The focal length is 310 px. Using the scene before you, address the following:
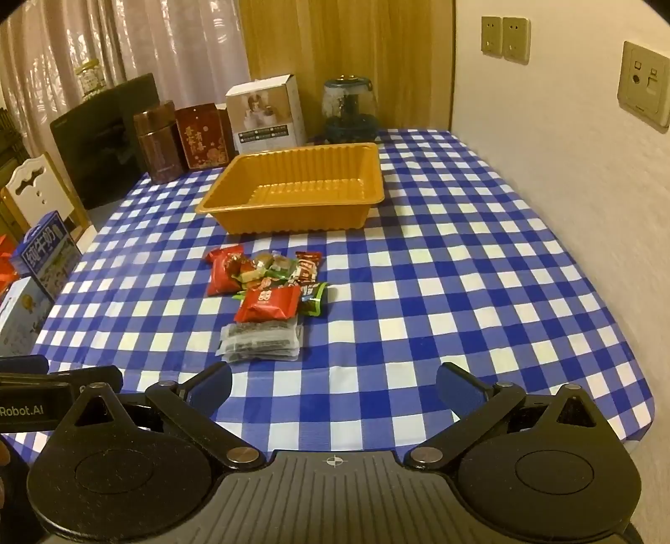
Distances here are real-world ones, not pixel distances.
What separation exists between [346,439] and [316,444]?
2.7 centimetres

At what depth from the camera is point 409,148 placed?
0.66m

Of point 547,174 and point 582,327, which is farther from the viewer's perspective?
point 547,174

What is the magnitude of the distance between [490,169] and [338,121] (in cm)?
34.3

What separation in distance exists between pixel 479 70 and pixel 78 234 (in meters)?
1.90

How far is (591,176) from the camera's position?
30.4 centimetres

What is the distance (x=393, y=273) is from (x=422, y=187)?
0.23 meters

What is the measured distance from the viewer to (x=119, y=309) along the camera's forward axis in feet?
1.25

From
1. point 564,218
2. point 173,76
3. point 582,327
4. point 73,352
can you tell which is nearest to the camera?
point 582,327

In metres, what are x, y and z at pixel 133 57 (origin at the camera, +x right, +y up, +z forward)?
(-1.049, 1.210, 1.035)

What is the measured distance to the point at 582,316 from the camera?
0.30 metres

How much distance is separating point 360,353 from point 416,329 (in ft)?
0.22

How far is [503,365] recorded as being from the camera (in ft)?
0.92

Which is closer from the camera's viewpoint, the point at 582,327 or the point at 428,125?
the point at 582,327

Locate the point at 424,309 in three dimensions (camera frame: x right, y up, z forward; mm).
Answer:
(101, -22, 343)

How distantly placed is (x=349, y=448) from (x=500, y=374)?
16.5 cm

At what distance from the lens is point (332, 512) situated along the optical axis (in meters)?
0.04

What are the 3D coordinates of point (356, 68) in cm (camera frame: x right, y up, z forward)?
(5.4, 53.4, 62.1)

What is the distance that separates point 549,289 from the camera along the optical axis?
341 mm

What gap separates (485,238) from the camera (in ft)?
1.39

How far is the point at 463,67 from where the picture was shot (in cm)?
57.5

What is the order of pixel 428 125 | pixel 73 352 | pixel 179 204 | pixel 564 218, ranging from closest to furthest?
pixel 73 352 → pixel 564 218 → pixel 179 204 → pixel 428 125

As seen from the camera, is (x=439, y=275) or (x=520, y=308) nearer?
(x=520, y=308)
